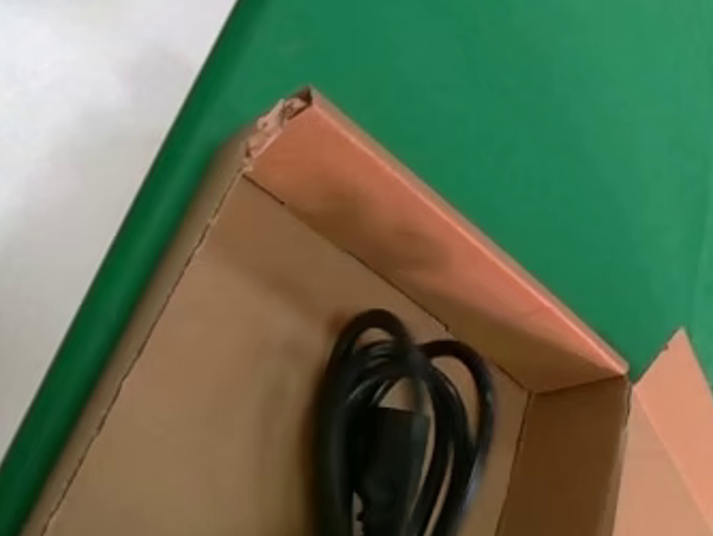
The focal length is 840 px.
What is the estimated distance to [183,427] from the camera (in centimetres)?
26.1

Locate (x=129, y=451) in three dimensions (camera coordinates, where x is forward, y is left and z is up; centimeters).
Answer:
(24.8, 6.5, -5.3)

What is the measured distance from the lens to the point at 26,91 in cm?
25.4

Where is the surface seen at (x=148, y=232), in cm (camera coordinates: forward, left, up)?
(26.8, 6.3, 1.0)

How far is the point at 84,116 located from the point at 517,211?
0.202 m

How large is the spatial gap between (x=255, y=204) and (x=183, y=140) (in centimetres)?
3.2

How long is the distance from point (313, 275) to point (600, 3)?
283 millimetres

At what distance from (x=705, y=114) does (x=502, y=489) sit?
0.329m

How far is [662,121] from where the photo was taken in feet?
1.649

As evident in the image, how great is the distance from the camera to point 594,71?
461 mm

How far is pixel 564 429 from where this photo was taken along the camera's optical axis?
1.124 feet

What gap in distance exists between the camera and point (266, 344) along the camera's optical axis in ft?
0.942

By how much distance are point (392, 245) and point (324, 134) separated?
5.8 cm

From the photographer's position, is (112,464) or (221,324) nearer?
(112,464)

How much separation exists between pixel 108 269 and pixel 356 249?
0.303ft

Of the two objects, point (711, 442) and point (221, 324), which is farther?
point (711, 442)

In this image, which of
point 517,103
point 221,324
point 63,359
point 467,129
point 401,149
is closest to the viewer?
point 63,359

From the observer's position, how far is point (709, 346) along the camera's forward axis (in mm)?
485

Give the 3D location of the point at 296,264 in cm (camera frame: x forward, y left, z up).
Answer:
(30.2, 2.0, 0.1)

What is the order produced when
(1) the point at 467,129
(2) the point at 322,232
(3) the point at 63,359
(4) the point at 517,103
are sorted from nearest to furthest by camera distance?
(3) the point at 63,359 < (2) the point at 322,232 < (1) the point at 467,129 < (4) the point at 517,103

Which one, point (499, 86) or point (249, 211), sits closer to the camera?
point (249, 211)

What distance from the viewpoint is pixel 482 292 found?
31.6 cm

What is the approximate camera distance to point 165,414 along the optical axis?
258 mm
